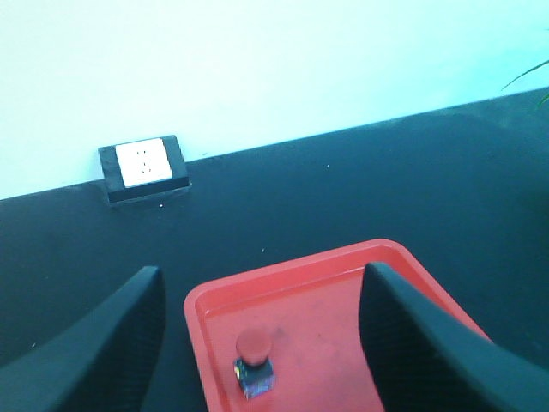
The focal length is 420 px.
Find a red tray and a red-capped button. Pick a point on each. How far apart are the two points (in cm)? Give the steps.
Red tray: pixel (302, 299), depth ≈ 58.7 cm
Red-capped button: pixel (254, 343), depth ≈ 44.4 cm
Difference across the image ≈ 6.2 cm
Depth difference = 58.7 − 44.4 = 14.3 cm
Distance = √(difference across the image² + depth difference²) = √(6.2² + 14.3²) = 15.6 cm
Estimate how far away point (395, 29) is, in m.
0.918
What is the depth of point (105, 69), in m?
0.734
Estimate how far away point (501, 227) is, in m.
0.722
